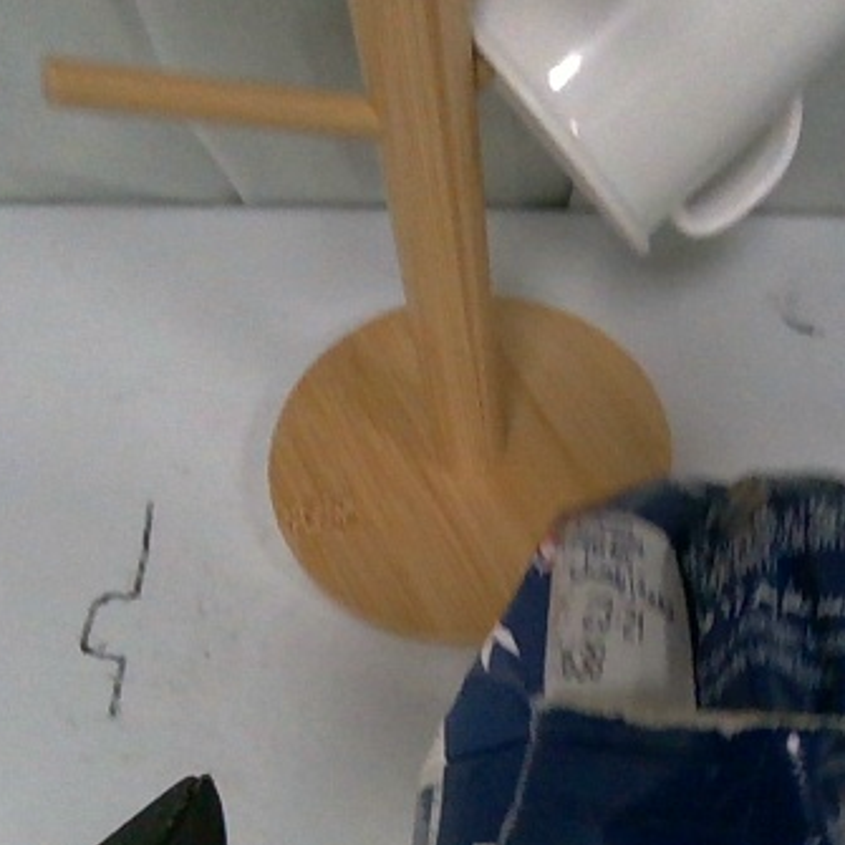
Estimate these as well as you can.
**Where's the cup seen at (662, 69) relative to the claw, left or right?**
Right.

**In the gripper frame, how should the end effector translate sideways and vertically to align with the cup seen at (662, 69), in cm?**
1.7cm to the right and 5.8cm up.

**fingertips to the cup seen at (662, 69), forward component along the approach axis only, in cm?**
Around 13.6cm.

